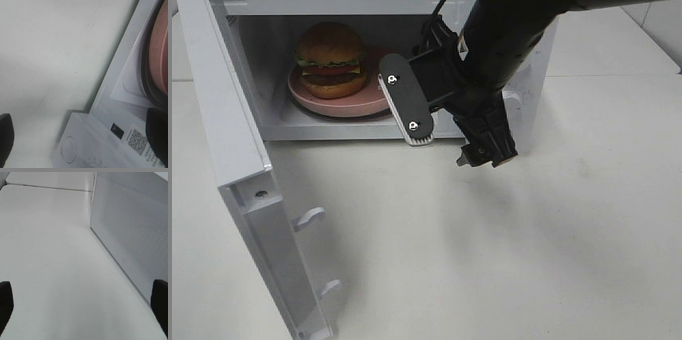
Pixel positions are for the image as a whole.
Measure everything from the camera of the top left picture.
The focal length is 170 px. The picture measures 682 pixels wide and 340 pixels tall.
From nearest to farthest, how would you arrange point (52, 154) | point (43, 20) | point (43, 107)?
1. point (43, 20)
2. point (43, 107)
3. point (52, 154)

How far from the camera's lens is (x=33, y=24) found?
21.0 cm

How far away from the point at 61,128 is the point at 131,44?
0.18 meters

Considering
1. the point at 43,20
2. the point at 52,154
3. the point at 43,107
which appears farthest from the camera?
the point at 52,154

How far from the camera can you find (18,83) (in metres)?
0.23

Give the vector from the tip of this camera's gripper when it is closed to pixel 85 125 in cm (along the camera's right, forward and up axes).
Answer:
(0.7, 11.7, -2.8)

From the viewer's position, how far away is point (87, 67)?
276mm

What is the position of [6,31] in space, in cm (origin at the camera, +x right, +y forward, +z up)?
(-8.9, 19.7, 6.1)

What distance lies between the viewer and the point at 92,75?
0.29 meters

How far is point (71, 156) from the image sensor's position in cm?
24.3

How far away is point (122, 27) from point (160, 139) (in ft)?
0.72

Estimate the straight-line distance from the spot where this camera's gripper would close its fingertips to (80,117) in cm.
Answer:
13.2

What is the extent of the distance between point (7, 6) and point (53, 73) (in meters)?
0.10

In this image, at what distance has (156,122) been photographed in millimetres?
111

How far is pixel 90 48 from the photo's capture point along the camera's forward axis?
0.868ft

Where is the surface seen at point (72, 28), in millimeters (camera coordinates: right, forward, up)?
(-16, 239, 77)

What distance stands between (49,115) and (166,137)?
0.665ft

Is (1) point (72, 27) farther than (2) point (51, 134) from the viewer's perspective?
No

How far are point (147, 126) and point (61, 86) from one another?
164mm

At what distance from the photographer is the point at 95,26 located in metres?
0.26

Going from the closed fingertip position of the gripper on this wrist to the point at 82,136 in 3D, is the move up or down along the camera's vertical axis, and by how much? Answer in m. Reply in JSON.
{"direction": "down", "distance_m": 0.043}

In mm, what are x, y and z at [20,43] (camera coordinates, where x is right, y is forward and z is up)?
(-77, 208, 49)

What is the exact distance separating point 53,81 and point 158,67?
0.15m

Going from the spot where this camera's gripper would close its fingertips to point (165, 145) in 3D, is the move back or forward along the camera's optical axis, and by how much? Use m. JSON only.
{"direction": "back", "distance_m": 0.020}

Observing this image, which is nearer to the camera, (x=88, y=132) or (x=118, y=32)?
(x=88, y=132)

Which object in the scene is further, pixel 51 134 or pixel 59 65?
pixel 51 134

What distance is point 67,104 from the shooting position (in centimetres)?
28.4
